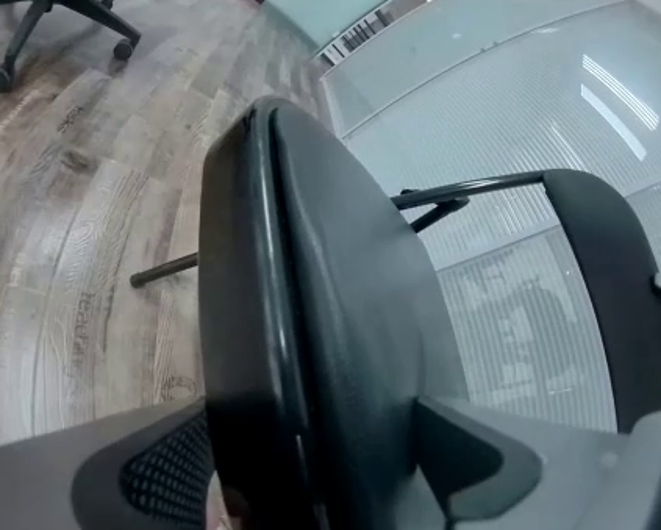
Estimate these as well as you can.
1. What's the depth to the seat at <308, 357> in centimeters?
8.7 cm.
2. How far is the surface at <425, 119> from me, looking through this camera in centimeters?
The depth is 112.0 cm.
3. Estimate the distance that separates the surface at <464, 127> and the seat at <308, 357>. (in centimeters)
Approximately 128.6 cm.
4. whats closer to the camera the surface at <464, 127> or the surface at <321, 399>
That's the surface at <321, 399>.
